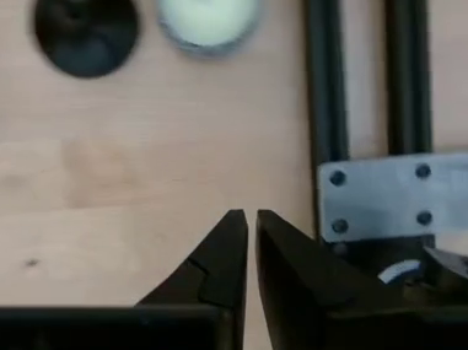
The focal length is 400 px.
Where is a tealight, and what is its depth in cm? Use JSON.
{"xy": [208, 0], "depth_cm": 22.2}
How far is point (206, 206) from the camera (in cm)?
26.8
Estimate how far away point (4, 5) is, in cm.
25.3
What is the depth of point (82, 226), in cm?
26.6
